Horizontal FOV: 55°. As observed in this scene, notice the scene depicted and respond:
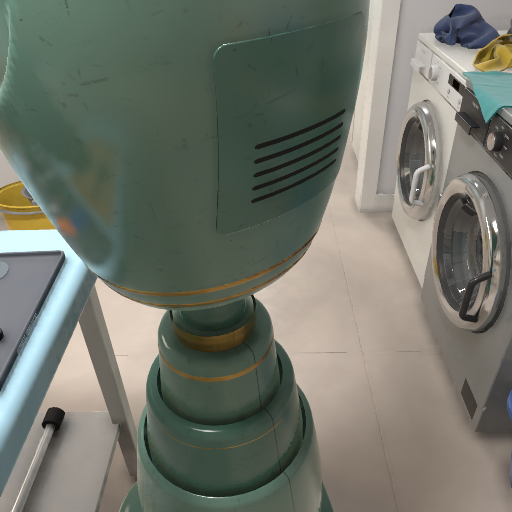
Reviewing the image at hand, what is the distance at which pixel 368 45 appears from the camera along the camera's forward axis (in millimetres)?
2509

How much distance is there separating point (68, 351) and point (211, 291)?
1.418 metres

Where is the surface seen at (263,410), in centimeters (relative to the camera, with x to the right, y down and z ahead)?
(1.1, 23.2, 73.1)

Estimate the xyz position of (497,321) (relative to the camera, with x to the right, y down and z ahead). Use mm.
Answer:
(620, 168, 1252)

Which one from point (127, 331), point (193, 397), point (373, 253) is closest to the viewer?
point (193, 397)

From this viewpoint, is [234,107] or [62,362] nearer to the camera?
[234,107]

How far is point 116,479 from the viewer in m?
1.345

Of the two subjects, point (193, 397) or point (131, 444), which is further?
point (131, 444)

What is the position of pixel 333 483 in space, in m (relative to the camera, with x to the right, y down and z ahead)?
(0.209, 0.614, 1.317)

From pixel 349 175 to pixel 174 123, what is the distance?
2536mm

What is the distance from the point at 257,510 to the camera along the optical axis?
762mm

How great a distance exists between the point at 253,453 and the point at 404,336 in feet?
3.787

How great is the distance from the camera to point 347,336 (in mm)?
1762

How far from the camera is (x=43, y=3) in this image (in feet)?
1.045

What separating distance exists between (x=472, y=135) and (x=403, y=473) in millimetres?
962

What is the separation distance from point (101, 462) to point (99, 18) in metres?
1.055

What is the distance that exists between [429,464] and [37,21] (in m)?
1.410

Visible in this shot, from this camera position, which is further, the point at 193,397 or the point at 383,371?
the point at 383,371

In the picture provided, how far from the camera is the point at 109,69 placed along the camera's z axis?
337 mm

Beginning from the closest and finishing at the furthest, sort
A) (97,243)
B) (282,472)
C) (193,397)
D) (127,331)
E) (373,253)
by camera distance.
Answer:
(97,243) → (193,397) → (282,472) → (127,331) → (373,253)

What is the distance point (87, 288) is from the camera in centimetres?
86.3

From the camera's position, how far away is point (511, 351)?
121.6cm

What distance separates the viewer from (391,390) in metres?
1.561
